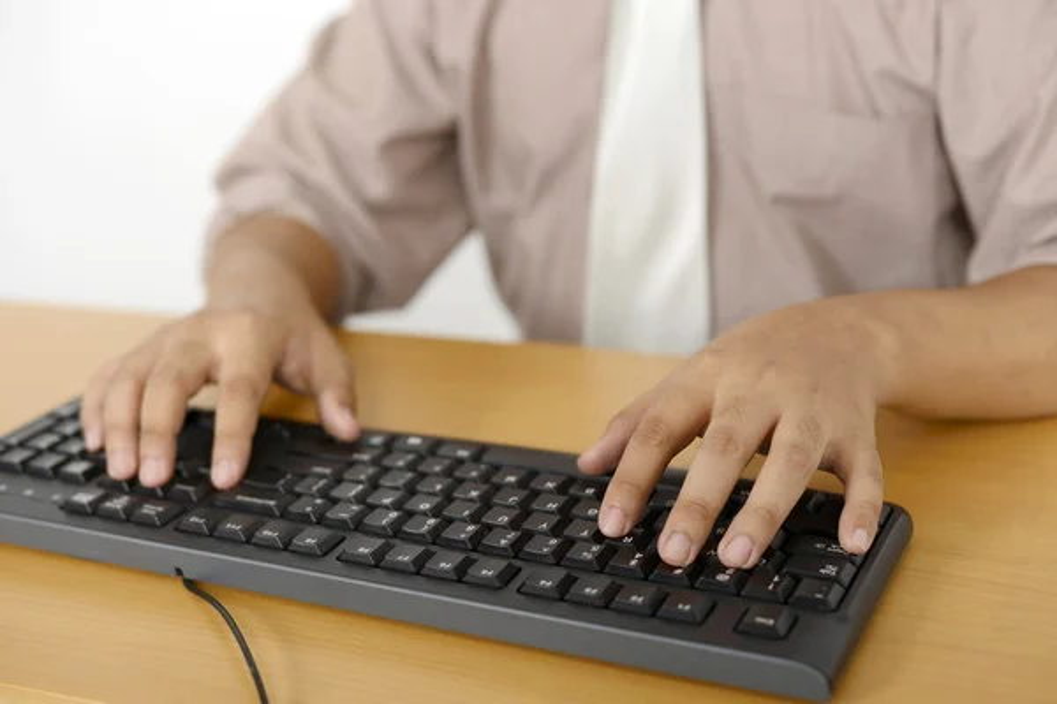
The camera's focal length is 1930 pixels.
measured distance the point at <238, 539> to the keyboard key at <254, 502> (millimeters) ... 27
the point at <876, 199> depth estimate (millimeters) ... 1105
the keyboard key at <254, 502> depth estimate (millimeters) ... 803
